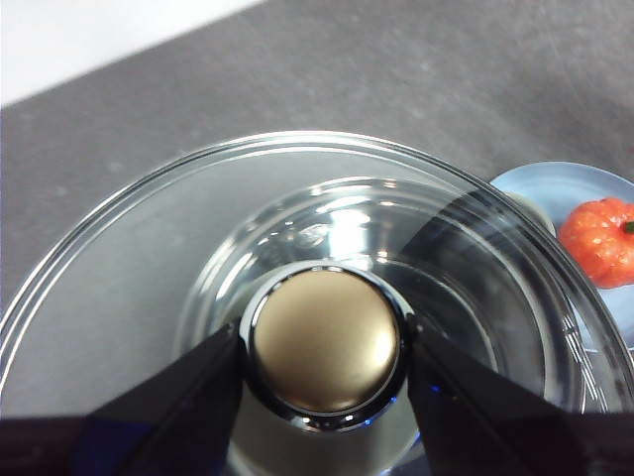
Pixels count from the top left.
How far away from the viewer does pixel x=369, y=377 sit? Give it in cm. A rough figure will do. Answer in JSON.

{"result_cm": 10}

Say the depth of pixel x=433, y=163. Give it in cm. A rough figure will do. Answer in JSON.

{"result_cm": 19}

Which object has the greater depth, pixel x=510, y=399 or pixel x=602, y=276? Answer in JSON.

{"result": "pixel x=602, y=276"}

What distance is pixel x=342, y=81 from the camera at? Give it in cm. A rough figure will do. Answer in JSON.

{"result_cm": 61}

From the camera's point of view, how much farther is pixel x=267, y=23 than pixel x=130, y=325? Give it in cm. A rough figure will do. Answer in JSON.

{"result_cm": 29}

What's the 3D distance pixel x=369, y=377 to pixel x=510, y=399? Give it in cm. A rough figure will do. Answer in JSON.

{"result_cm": 3}

